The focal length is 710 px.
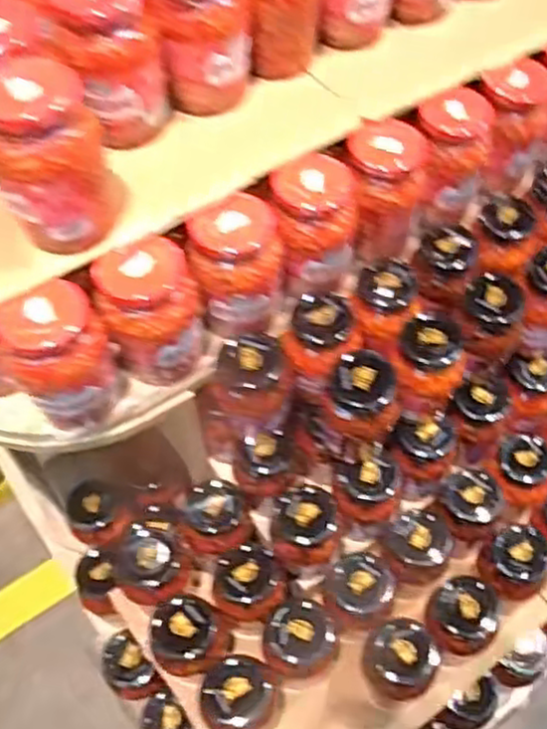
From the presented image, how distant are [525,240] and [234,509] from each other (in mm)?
395

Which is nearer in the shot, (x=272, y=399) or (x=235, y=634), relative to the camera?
(x=272, y=399)

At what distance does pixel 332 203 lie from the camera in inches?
24.66

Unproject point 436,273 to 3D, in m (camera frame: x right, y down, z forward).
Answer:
(0.159, -0.088, 0.693)

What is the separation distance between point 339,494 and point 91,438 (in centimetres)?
23.4

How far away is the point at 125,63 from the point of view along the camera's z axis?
1.901ft

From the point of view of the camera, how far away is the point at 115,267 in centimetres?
56.7

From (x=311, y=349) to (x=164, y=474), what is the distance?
285 mm

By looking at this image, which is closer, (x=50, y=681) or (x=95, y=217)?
(x=95, y=217)

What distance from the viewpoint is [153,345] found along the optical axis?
0.590m

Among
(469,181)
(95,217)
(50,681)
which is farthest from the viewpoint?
(50,681)

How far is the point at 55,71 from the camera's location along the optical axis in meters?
0.502

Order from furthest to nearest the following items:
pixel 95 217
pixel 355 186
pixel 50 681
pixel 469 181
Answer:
pixel 50 681, pixel 469 181, pixel 355 186, pixel 95 217

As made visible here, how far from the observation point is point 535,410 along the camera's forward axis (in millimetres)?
740

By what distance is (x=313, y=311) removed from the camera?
641 millimetres

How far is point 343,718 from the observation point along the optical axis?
65.6 centimetres

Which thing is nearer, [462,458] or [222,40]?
[222,40]

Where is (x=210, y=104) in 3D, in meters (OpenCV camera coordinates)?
(-0.055, -0.229, 0.661)

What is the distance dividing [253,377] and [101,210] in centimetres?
17.9

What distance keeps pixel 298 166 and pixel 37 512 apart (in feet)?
1.770

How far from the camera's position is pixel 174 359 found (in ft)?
2.022

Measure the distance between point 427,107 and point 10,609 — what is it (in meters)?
1.380

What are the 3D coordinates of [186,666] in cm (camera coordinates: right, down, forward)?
(-7.8, 27.2, 62.2)
